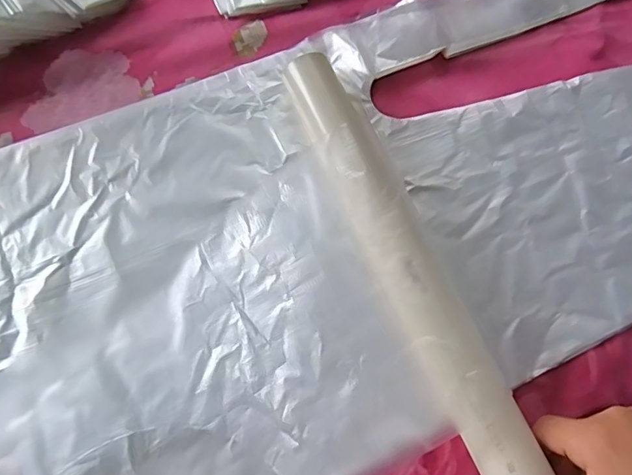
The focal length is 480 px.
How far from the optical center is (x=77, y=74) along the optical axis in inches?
15.43

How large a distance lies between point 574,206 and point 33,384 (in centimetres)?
39.0

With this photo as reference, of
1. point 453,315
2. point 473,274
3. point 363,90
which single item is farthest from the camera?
point 363,90

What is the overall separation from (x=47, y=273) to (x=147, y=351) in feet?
0.29

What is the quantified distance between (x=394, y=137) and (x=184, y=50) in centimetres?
18.5

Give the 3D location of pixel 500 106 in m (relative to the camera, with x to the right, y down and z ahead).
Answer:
(0.149, -0.106, 0.365)

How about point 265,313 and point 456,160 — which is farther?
point 456,160

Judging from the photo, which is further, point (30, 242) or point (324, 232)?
point (30, 242)

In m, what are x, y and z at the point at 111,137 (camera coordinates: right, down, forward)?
(-0.151, -0.076, 0.379)

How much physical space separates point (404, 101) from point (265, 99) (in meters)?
0.11

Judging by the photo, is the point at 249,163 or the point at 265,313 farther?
the point at 249,163

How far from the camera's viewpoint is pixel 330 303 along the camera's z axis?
0.30 m

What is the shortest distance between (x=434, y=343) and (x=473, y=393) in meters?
0.04

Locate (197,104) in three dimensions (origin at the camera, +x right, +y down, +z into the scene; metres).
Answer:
(-0.090, -0.104, 0.379)

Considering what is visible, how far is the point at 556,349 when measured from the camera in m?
0.32

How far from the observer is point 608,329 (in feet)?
1.04

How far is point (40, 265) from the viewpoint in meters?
0.35

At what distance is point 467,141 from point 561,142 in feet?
0.25

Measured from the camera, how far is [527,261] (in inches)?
13.13

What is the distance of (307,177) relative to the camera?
330mm

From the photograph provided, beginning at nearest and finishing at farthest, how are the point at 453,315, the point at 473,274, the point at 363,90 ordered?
the point at 453,315
the point at 473,274
the point at 363,90

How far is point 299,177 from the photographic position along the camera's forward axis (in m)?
0.33

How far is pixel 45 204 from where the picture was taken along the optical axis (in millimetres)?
365
